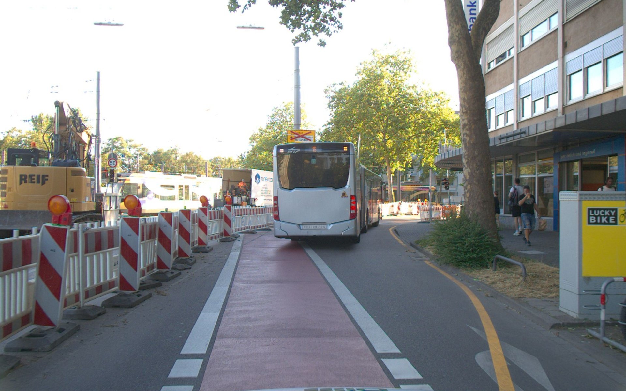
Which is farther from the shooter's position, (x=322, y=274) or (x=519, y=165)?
(x=519, y=165)

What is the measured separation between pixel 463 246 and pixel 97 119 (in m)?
25.4

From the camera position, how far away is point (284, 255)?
551 inches

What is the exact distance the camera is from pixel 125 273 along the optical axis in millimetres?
7557

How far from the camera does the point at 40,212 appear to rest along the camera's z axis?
606 inches

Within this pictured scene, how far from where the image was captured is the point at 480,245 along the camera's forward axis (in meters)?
11.1

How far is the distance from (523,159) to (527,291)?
15539 millimetres

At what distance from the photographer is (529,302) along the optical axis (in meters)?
7.45

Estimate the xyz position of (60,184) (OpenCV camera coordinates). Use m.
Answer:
(-7.99, -0.23, 16.32)

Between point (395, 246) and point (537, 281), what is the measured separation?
325 inches

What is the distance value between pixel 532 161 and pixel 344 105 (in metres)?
27.5

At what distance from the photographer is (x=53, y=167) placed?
16.0 metres

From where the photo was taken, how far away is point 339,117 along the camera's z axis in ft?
150

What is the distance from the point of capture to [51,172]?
1620 cm

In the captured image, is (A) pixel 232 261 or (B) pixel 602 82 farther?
(B) pixel 602 82

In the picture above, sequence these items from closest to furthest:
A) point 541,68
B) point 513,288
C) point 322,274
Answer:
point 513,288, point 322,274, point 541,68

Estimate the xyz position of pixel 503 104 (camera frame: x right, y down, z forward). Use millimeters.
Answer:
(8524, -3841, 24155)

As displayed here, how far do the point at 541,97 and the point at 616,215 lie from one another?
15.6 metres

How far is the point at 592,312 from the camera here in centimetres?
650

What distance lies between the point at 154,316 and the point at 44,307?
1.65 m

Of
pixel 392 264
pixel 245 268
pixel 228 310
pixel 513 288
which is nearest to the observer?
pixel 228 310

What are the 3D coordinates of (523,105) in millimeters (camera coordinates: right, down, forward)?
(8746, -3538, 22383)

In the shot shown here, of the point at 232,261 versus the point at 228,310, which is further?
the point at 232,261
